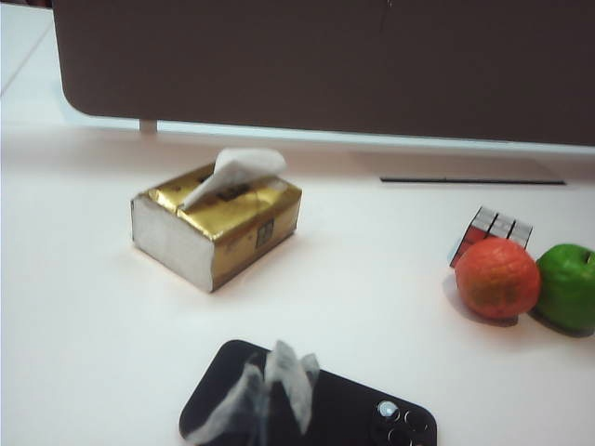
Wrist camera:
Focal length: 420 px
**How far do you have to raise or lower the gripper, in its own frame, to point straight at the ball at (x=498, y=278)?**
down: 5.6 inches

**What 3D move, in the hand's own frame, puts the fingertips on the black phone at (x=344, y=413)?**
right: 1.3 inches, then down: 6.7 inches, then forward: 4.8 inches

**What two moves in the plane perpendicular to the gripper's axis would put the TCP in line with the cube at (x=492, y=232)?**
right: 7.7 inches, then down: 5.4 inches

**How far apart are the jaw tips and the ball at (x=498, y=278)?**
~13.0 inches

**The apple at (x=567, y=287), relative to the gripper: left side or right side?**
right

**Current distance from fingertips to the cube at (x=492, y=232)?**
~15.5 inches

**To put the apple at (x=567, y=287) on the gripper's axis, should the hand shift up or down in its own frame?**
down

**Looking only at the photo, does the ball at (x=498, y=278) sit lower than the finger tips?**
no

